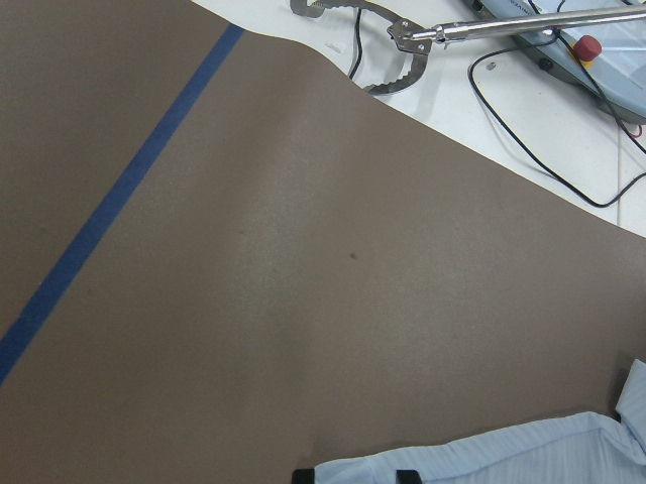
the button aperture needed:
2.8 cm
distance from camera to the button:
52.6 cm
